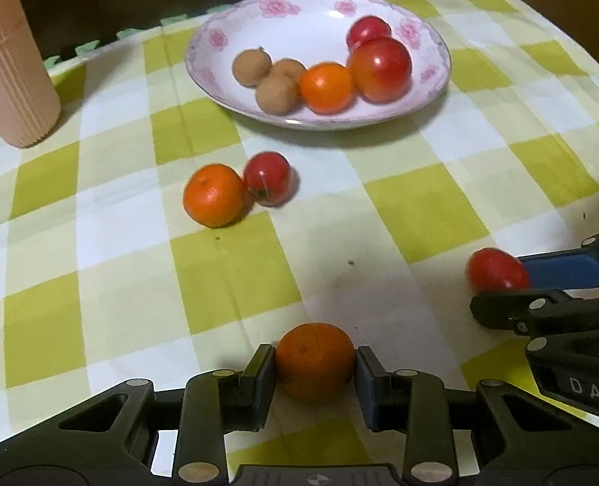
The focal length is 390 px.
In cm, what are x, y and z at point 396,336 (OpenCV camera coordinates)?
(4.4, 4.3, 17.4)

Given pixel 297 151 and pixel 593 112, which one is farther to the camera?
pixel 593 112

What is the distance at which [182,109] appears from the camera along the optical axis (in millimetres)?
259

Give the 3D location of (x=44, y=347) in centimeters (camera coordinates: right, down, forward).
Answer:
(-13.3, 5.2, 16.9)

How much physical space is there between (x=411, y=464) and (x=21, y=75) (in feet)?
0.979

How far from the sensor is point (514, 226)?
0.205m

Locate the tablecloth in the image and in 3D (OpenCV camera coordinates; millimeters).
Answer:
[477, 203], at (103, -24, 214)

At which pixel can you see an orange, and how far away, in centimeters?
(315, 361), 13.8 centimeters

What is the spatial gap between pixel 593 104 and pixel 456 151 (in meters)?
0.172

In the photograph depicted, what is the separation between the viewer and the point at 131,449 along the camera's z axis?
6.8cm

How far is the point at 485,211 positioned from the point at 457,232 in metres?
0.026

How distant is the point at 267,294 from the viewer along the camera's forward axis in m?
0.186

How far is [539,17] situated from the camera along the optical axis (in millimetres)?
330

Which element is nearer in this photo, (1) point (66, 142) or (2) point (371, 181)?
(2) point (371, 181)

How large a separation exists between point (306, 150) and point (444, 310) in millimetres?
123

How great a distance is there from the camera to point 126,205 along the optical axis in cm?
21.6

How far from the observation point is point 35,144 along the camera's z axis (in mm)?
250

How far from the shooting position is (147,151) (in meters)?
0.238

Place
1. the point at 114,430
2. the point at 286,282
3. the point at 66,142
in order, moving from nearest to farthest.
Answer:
1. the point at 114,430
2. the point at 286,282
3. the point at 66,142
